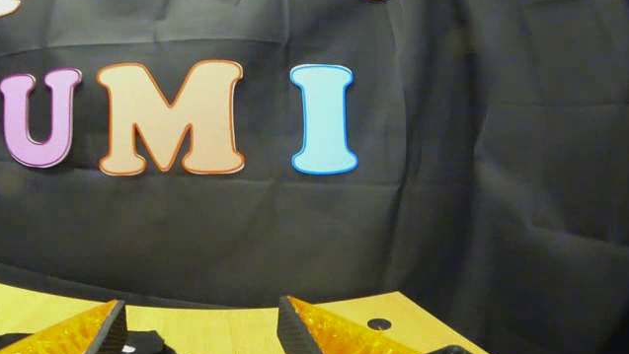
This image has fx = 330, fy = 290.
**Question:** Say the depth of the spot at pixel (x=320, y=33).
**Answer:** 30.9in

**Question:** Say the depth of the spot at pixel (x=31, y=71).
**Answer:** 22.9in

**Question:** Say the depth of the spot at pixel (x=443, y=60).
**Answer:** 34.8in

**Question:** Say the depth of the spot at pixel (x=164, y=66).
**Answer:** 26.8in

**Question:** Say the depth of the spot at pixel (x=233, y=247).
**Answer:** 28.5in

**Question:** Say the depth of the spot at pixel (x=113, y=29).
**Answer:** 25.6in

